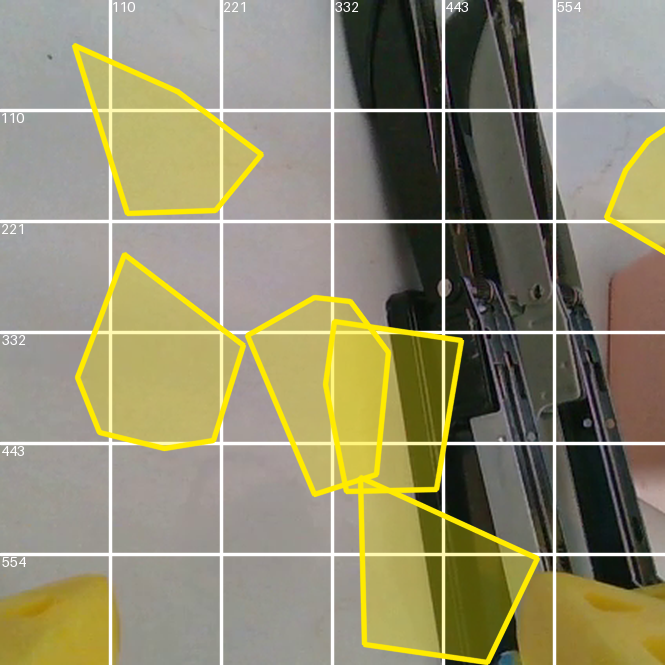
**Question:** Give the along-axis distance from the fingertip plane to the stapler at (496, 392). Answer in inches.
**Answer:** 4 inches.

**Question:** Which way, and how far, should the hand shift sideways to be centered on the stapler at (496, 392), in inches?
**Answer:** 2 inches to the right.

